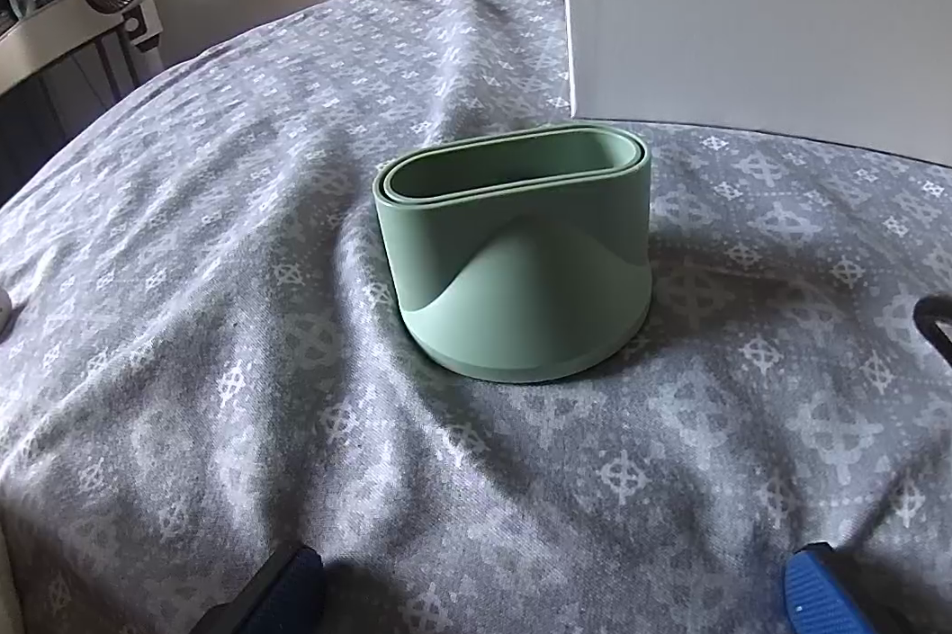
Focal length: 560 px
Q: For a two-finger grasp, how wide is the green oval holder?
Options: 2.3 in | 4.4 in | 1.2 in
A: 2.3 in
